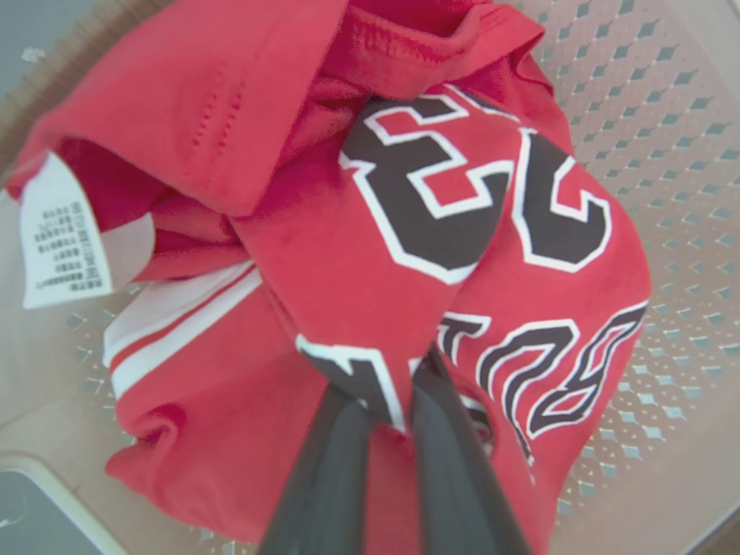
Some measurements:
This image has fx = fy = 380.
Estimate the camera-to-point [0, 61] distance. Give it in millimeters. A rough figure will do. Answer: 225
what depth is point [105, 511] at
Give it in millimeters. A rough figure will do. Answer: 159
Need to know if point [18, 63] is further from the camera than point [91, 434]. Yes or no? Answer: Yes
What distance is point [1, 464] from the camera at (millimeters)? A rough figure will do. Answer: 140
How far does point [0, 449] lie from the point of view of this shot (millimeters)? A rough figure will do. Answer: 143
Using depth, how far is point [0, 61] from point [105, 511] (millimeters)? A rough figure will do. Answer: 256
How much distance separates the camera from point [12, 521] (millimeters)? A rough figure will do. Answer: 226
